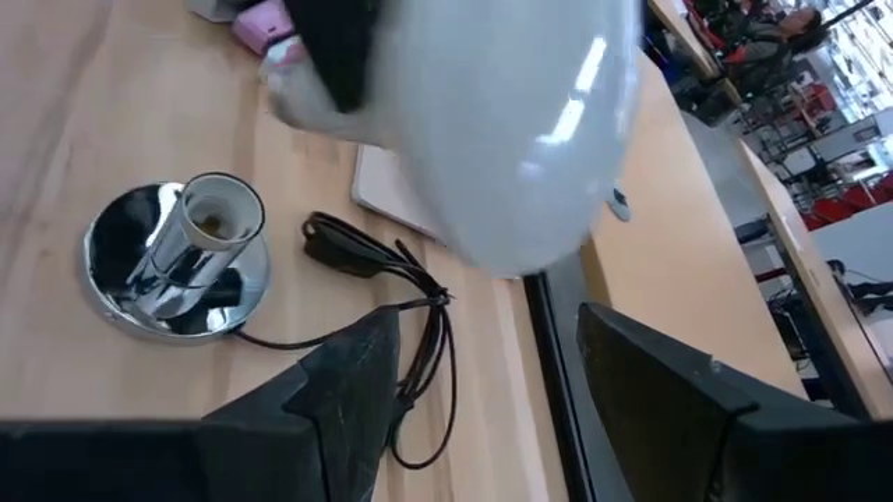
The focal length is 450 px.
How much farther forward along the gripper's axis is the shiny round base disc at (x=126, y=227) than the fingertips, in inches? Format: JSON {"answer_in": 6}
